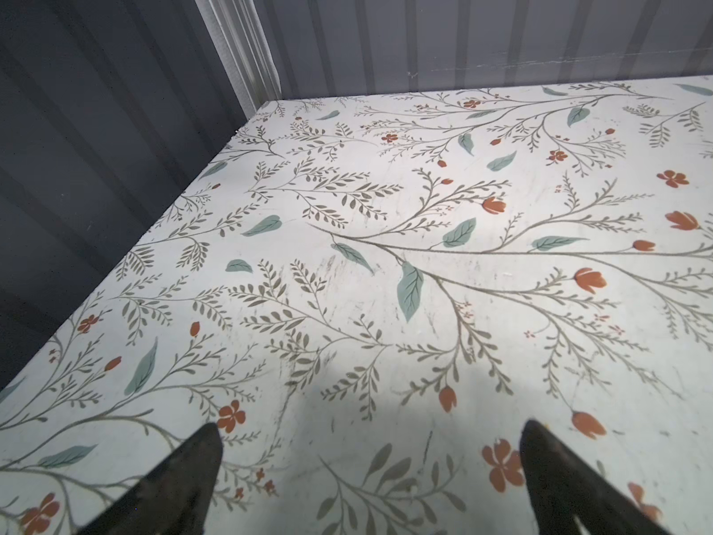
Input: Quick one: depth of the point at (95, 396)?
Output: Roughly 7.0 inches from the viewpoint.
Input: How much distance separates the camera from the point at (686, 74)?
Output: About 11.5 inches.
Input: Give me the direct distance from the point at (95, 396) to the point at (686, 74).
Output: approx 22.1 inches
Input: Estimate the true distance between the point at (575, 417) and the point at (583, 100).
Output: 10.7 inches or so.
